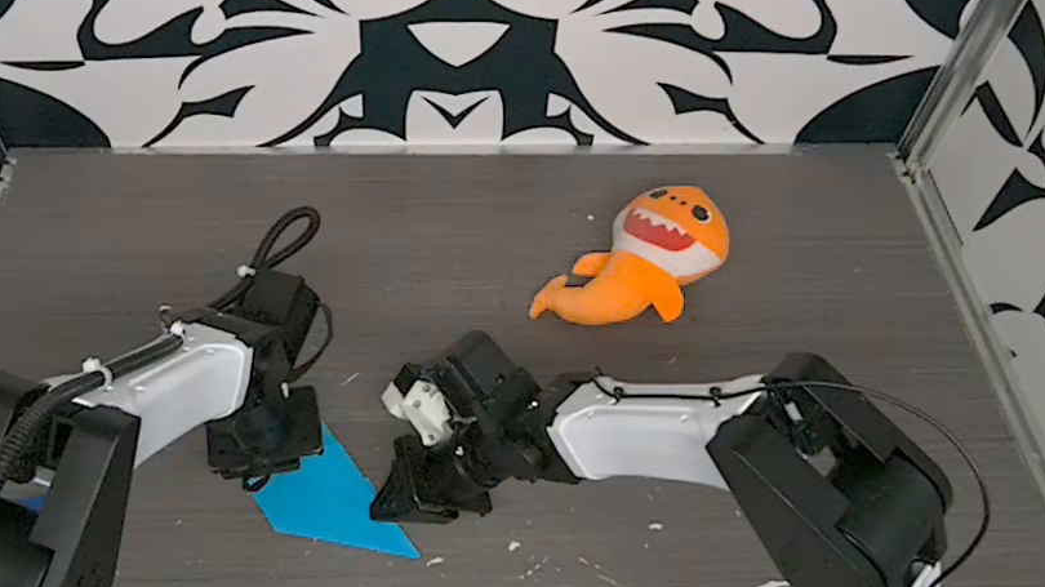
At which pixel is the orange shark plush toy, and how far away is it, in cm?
(663, 238), 104.8 cm
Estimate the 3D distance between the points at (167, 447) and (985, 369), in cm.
90.4
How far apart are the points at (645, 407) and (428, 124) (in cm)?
67.6
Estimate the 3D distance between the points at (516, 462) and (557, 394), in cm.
6.1
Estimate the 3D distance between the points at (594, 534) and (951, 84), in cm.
72.1
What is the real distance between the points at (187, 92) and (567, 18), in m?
0.474
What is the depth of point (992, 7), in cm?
110.6
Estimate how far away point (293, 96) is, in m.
1.224
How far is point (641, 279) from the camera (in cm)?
104.7
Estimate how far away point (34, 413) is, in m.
0.542
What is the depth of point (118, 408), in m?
0.541
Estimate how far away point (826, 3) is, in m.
1.136
